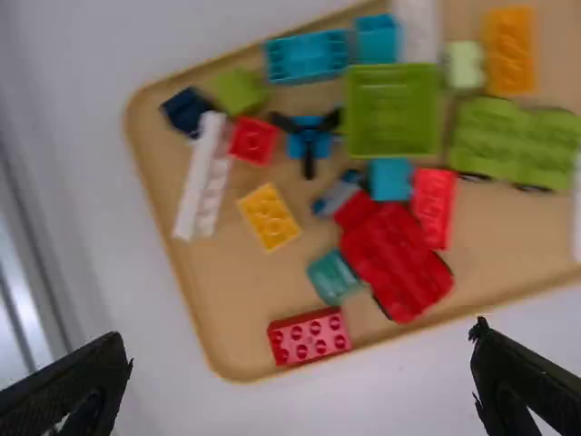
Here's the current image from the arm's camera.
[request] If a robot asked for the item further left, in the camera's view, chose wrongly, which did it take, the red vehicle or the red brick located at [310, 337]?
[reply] The red vehicle
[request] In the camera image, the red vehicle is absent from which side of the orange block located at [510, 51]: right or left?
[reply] Right
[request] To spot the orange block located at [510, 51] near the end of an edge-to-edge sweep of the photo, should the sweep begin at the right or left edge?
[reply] Left
